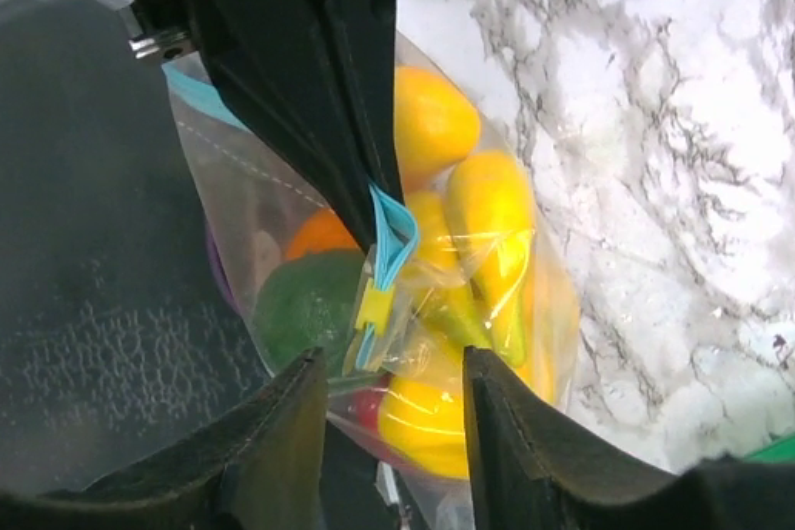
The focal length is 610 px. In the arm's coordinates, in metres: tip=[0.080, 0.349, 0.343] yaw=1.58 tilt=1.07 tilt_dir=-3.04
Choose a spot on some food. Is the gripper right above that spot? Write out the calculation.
Food: pixel (436, 124)
Going straight down, the gripper lands at: (447, 374)
Error right in the image ≈ 0.001 m
Error up in the image ≈ 0.090 m
Image right, in the arm's axes = (cos(yaw), sin(yaw)) = (cos(1.58), sin(1.58)) = (-0.009, 1.000)
Image up, in the arm's axes = (-sin(yaw), cos(yaw)) = (-1.000, -0.009)
Move = error right × image right + error up × image up = 0.001 × (-0.009, 1.000) + 0.090 × (-1.000, -0.009) = (-0.090, 0.000) m
Goal = tip + move = (0.080, 0.349) + (-0.090, 0.000) = (-0.010, 0.349) m
Length of the move = √((-0.090)² + 0.000²) = 0.090 m
Lined up (within 0.02 m)? 0.090 ≥ 0.02, so no
